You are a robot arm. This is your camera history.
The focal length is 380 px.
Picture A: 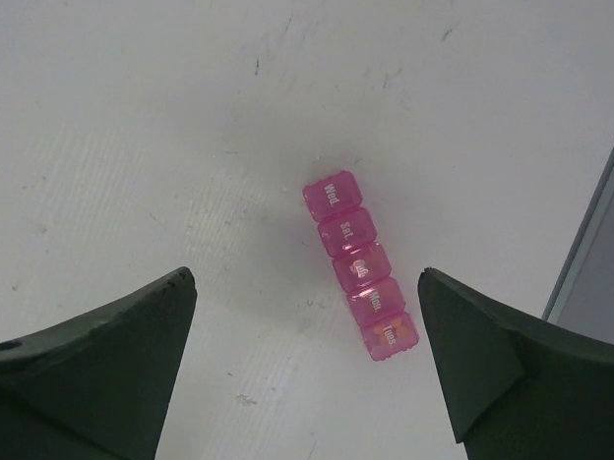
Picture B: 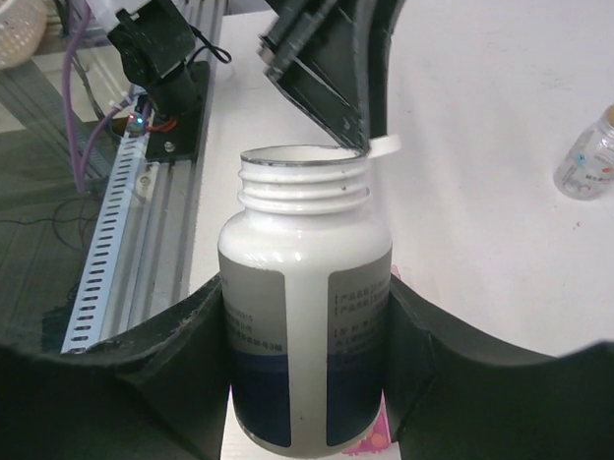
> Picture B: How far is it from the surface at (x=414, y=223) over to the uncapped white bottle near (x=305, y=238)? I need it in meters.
Straight-line distance, the surface at (x=414, y=223) to the uncapped white bottle near (x=305, y=238): 0.339m.
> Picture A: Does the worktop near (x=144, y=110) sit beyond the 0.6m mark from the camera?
nope
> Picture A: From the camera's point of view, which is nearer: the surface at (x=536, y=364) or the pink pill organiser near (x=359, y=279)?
Looking at the surface at (x=536, y=364) and the pink pill organiser near (x=359, y=279), the camera sits closer to the surface at (x=536, y=364).
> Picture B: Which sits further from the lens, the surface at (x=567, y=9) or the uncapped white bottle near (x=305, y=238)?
When the uncapped white bottle near (x=305, y=238) and the surface at (x=567, y=9) are compared by camera distance, the farther is the surface at (x=567, y=9).
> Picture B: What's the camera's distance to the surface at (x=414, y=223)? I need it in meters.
The surface at (x=414, y=223) has a depth from the camera of 0.410m.
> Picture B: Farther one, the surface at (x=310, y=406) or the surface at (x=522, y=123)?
Comparing the surface at (x=522, y=123) and the surface at (x=310, y=406), the more distant object is the surface at (x=522, y=123).
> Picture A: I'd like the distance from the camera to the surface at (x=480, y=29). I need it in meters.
The surface at (x=480, y=29) lies at roughly 0.299m from the camera.
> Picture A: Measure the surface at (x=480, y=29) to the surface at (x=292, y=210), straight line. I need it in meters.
The vector from the surface at (x=480, y=29) to the surface at (x=292, y=210) has a length of 0.207m.
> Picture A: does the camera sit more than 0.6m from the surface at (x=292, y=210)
nope
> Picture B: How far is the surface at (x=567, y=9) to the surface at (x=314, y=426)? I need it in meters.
The surface at (x=314, y=426) lies at a distance from the surface at (x=567, y=9) of about 0.727m.
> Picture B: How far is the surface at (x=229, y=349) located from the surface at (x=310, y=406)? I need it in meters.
The direct distance between the surface at (x=229, y=349) and the surface at (x=310, y=406) works out to 0.029m.
